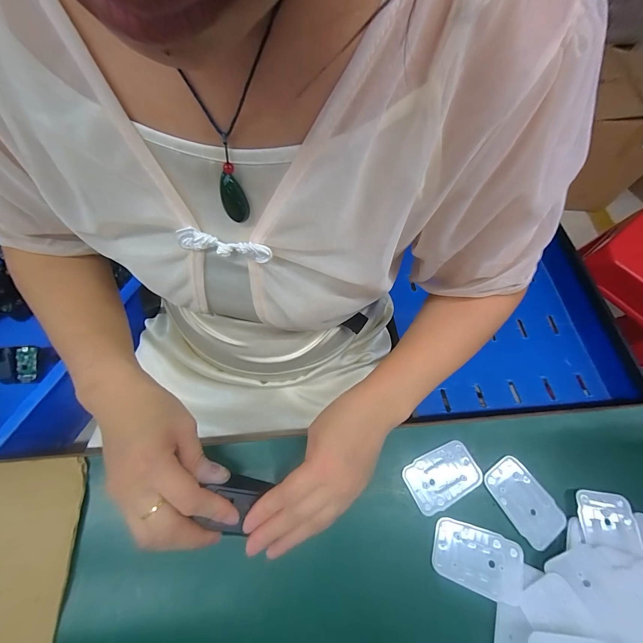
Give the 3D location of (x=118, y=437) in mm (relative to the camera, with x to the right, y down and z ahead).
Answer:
(-147, 84, 216)

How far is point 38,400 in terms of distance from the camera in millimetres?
425

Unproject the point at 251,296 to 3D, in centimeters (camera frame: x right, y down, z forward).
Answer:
(-5.7, -2.0, 24.4)

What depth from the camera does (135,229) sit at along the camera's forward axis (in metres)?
0.206

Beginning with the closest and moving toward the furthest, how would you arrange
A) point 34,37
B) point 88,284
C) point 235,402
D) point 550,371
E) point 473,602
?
point 34,37, point 473,602, point 88,284, point 235,402, point 550,371

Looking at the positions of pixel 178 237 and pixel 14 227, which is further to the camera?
pixel 14 227

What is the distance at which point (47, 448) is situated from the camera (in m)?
0.473

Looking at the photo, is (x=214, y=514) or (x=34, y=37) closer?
(x=34, y=37)

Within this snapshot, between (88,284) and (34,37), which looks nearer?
(34,37)

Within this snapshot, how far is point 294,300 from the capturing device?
0.246 metres

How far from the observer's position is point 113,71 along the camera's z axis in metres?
0.147

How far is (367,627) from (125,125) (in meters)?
0.388

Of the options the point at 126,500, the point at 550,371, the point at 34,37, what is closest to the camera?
the point at 34,37

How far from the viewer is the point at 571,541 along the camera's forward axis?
0.258m

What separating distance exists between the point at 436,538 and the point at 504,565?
0.054 metres

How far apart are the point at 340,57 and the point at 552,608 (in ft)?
1.298

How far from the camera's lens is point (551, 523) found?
0.266 m

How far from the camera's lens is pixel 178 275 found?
233 millimetres

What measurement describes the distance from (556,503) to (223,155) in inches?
15.26

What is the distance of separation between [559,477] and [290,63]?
1.286ft

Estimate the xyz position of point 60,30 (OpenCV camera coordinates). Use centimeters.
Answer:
(-12.1, -13.4, 13.7)

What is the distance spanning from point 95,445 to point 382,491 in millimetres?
400

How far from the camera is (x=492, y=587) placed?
9.54 inches
